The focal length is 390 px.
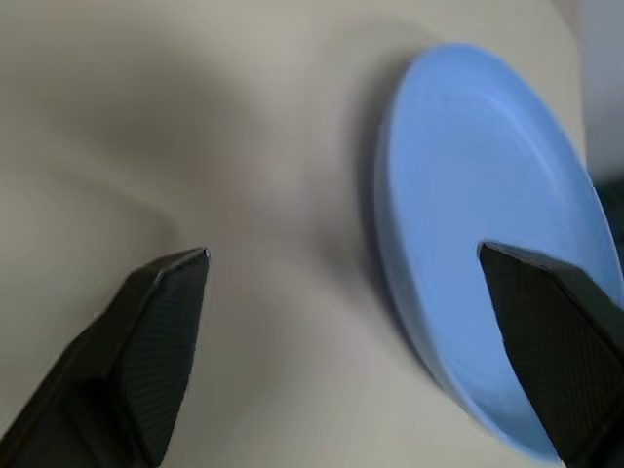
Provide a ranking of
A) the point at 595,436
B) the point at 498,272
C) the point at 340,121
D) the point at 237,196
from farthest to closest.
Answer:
the point at 340,121
the point at 237,196
the point at 498,272
the point at 595,436

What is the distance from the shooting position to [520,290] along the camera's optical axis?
82 mm

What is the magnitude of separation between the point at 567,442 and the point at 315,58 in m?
0.154

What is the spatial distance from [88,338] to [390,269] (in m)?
0.102

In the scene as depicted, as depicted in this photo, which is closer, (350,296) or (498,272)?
(498,272)

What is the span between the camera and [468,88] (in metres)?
0.210

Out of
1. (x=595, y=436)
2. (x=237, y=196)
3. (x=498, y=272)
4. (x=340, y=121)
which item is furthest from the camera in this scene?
(x=340, y=121)

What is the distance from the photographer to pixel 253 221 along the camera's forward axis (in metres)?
0.125

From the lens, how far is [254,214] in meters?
0.126

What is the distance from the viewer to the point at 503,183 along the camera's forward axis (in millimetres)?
222

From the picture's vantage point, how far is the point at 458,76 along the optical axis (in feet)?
0.660

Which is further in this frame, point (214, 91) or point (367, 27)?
point (367, 27)

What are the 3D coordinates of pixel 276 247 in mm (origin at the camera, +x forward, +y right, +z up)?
(128, -10, -4)

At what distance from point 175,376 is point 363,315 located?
0.082 meters

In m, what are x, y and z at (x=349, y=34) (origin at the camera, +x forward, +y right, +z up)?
(0.183, 0.020, 0.095)

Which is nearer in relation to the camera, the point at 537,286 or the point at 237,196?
the point at 537,286

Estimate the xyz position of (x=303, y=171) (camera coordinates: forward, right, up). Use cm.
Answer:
(14.4, -0.1, 2.3)

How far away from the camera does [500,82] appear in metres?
0.220

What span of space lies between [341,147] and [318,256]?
5.0 centimetres

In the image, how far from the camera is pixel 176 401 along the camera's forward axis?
0.256 feet

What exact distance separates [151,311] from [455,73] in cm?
19.4

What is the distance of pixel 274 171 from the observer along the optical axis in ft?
0.445

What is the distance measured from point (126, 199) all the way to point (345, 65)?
4.68 inches
